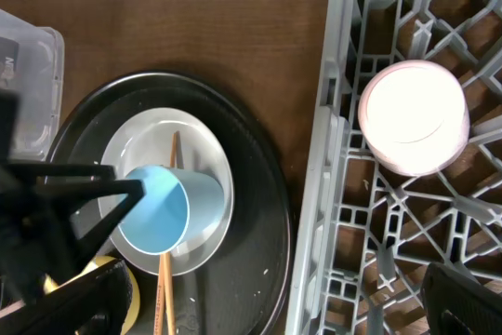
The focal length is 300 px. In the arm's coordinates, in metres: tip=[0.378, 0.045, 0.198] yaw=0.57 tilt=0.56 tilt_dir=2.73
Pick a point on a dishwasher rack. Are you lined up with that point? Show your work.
Dishwasher rack: at (349, 214)
Where the gripper would land: (338, 215)
Offset right in the image ≈ 0.007 m
Offset up in the image ≈ -0.002 m
Image right, in the arm's axes = (cos(yaw), sin(yaw)) = (cos(0.57), sin(0.57)) = (0.842, 0.540)
Image up, in the arm's axes = (-sin(yaw), cos(yaw)) = (-0.540, 0.842)
Move = offset right × image right + offset up × image up = 0.007 × (0.842, 0.540) + (-0.002) × (-0.540, 0.842) = (0.007, 0.002) m
New position = tip + move = (0.378, 0.045) + (0.007, 0.002) = (0.385, 0.047) m
Distance to move = √(0.007² + 0.002²) = 0.007 m
Lined up (within 0.02 m)? 0.007 < 0.02, so yes
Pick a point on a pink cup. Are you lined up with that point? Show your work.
Pink cup: at (414, 115)
Where the gripper would land: (338, 215)
Offset right in the image ≈ 0.051 m
Offset up in the image ≈ 0.067 m
Image right, in the arm's axes = (cos(yaw), sin(yaw)) = (cos(0.57), sin(0.57)) = (0.842, 0.540)
Image up, in the arm's axes = (-sin(yaw), cos(yaw)) = (-0.540, 0.842)
Move = offset right × image right + offset up × image up = 0.051 × (0.842, 0.540) + 0.067 × (-0.540, 0.842) = (0.007, 0.084) m
New position = tip + move = (0.378, 0.045) + (0.007, 0.084) = (0.385, 0.129) m
Distance to move = √(0.007² + 0.084²) = 0.084 m
Lined up (within 0.02 m)? 0.084 ≥ 0.02, so no
